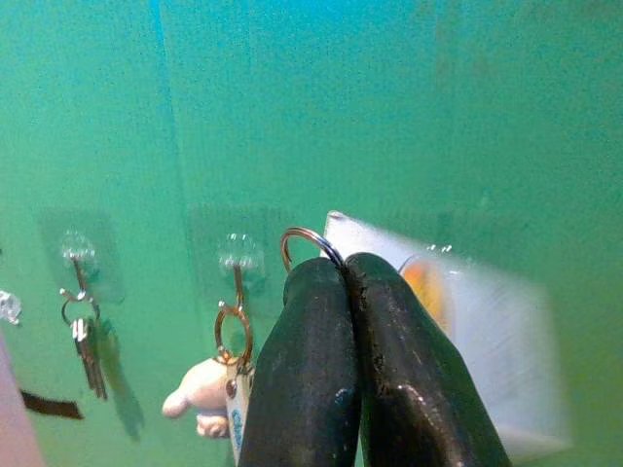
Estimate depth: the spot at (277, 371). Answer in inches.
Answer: 2.4 inches
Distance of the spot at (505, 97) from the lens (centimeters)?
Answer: 13.4 centimeters
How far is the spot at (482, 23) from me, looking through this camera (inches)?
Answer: 5.1 inches
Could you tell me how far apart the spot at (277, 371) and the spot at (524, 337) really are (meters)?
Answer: 0.122 meters
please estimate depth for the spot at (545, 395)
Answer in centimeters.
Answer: 15.0 centimeters
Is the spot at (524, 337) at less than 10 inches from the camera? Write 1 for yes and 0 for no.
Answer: 1
